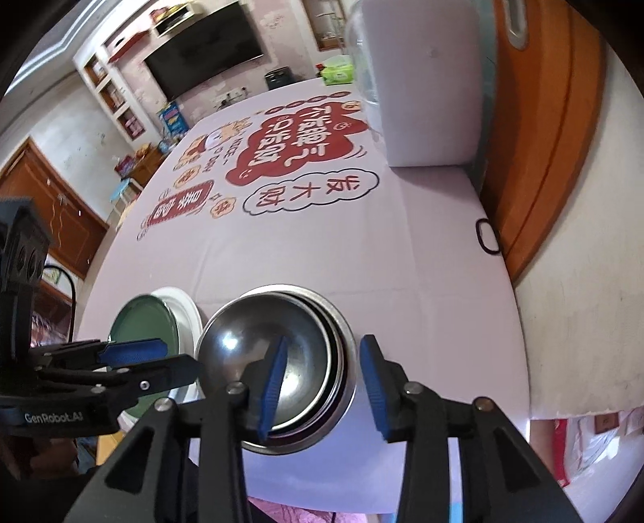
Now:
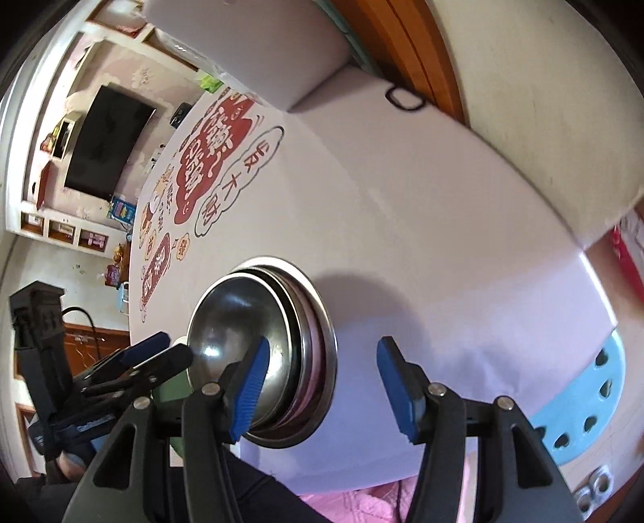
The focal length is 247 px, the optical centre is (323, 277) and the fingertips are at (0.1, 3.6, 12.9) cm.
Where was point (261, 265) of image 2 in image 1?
[315, 302]
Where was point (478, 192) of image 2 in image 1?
[492, 343]
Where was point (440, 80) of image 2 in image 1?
[523, 248]
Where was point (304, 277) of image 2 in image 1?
[349, 334]
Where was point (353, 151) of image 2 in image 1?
[428, 250]
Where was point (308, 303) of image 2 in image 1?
[343, 356]
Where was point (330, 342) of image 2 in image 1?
[349, 396]
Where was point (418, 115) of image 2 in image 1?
[489, 257]
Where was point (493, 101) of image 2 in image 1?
[545, 295]
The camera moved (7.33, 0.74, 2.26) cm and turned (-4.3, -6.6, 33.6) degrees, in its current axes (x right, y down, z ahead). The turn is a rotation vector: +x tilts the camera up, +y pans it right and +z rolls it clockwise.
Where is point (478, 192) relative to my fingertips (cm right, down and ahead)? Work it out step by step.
Match in image 1: (492, 343)
Lens distortion: too large to triangulate
Depth ≈ 14.8 cm
Right of the camera ≈ 11.4 cm
Down from the camera ≈ -6.3 cm
Offset = (right, down, depth) - fingertips = (11.4, -6.3, 14.8) - (0.1, 3.6, 12.9) = (11.3, -9.9, 1.9) cm
Is that point where the fingertips would close? no
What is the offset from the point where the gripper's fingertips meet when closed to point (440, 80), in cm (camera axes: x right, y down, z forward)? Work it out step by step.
Match in image 1: (523, 248)
Lens distortion: too large to triangulate
Depth ≈ 13.9 cm
Right of the camera ≈ 9.8 cm
Down from the camera ≈ -16.6 cm
Offset = (right, down, depth) - fingertips = (9.8, -16.6, 13.9) - (0.1, 3.6, 12.9) = (9.7, -20.2, 1.0) cm
Is that point where the fingertips would close? no
